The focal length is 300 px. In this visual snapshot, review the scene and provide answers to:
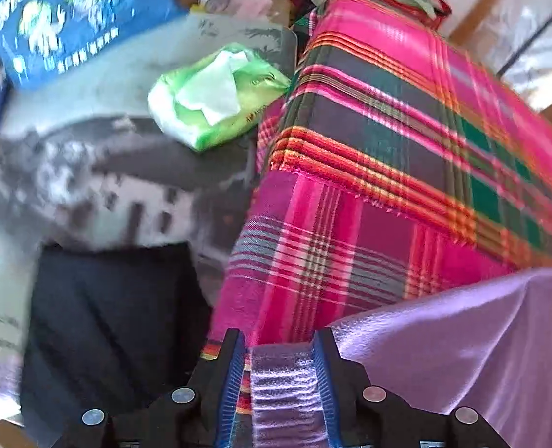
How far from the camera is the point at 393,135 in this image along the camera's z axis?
0.642ft

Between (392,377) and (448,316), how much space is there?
0.048 m

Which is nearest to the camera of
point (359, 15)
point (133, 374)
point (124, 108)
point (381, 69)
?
point (133, 374)

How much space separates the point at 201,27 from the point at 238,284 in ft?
1.384

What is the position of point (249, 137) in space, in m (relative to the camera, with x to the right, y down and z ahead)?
(-0.028, -0.092, 0.312)

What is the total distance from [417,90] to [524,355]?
0.230 m

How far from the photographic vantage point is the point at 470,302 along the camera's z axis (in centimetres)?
14.4

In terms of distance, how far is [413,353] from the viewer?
0.415 ft

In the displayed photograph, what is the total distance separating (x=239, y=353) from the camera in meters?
0.097

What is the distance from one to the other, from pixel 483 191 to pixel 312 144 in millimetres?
146

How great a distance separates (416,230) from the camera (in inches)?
6.68

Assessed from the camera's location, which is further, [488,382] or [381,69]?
[381,69]

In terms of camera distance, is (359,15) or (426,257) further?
(359,15)

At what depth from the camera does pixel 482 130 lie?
237 millimetres

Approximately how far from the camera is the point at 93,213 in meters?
0.251

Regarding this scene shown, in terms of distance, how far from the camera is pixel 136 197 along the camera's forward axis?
0.872ft

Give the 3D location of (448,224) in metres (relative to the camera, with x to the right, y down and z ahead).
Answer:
(0.113, -0.002, 0.178)

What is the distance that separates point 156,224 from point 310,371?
20.0cm

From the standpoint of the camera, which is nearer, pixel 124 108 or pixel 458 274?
pixel 458 274

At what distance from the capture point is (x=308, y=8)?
89.2 cm

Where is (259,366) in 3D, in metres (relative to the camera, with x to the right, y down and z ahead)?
(-0.007, 0.058, 0.114)

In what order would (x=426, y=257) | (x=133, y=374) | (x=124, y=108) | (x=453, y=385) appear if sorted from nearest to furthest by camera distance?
(x=453, y=385) < (x=426, y=257) < (x=133, y=374) < (x=124, y=108)

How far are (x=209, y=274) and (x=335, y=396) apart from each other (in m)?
0.195
